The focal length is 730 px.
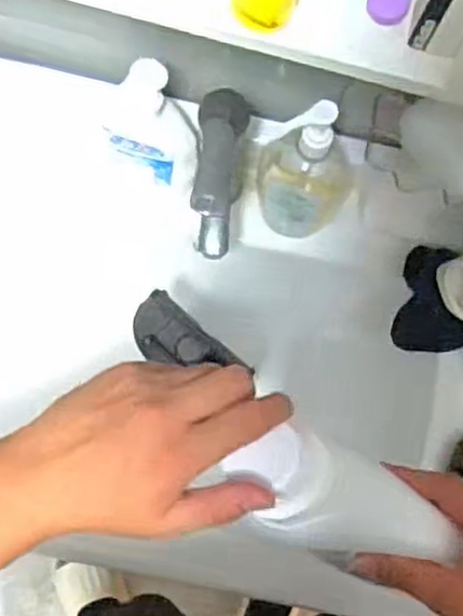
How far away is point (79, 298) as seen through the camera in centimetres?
85.7

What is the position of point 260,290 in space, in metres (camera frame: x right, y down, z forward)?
(0.035, -0.020, 0.857)

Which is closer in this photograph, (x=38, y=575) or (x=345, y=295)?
(x=345, y=295)

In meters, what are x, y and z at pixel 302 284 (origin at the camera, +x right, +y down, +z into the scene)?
(0.083, -0.027, 0.842)

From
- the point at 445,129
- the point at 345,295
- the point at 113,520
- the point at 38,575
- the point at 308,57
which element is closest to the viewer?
the point at 113,520

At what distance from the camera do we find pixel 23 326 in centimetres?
84.0

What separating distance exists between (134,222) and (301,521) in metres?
0.519

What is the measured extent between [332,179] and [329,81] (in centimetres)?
10.0

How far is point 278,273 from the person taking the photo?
0.849 metres

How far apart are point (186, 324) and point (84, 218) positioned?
0.221m

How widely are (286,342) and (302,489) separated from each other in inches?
17.81

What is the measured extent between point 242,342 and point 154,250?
15.0 centimetres

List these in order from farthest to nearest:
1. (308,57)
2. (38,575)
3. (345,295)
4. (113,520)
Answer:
(38,575) → (345,295) → (308,57) → (113,520)

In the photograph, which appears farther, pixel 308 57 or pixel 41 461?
pixel 308 57

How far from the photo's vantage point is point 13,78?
824 mm

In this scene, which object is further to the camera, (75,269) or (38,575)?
(38,575)

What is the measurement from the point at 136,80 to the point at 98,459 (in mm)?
379

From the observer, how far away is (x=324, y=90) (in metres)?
0.714

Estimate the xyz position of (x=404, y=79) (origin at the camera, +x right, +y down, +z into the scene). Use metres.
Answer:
(0.106, -0.139, 0.449)

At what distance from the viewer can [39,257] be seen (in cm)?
84.0

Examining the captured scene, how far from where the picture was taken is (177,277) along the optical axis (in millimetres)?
870

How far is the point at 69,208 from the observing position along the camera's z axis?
0.843 m

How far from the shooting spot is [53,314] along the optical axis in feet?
2.795
